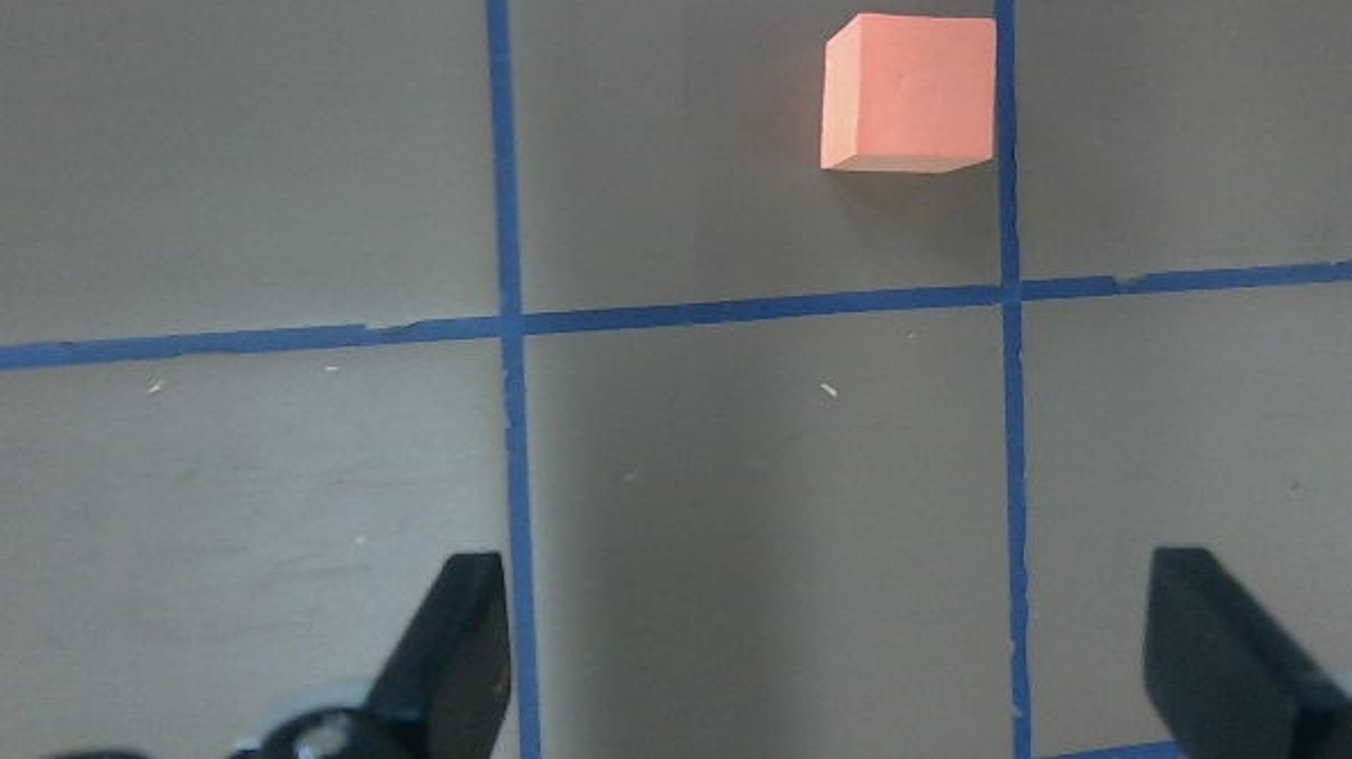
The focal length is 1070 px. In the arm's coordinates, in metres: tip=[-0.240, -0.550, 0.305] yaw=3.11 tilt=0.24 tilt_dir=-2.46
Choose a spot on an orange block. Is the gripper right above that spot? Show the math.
Orange block: at (908, 78)
Spot straight below the gripper: (657, 363)
Gap right in the picture ~ 0.102 m
Gap up in the picture ~ 0.122 m
Picture right, in the arm's axes = (cos(yaw), sin(yaw)) = (cos(3.11), sin(3.11)) = (-1.000, 0.032)
Picture up, in the arm's axes = (-sin(yaw), cos(yaw)) = (-0.032, -1.000)
Move = gap right * picture right + gap up * picture up = 0.102 * (-1.000, 0.032) + 0.122 * (-0.032, -1.000) = (-0.106, -0.119) m
Goal = tip + move = (-0.240, -0.550) + (-0.106, -0.119) = (-0.346, -0.669) m
Distance to move = sqrt((-0.106)**2 + (-0.119)**2) = 0.159 m
Lined up (within 0.02 m)? 0.159 >= 0.02, so no
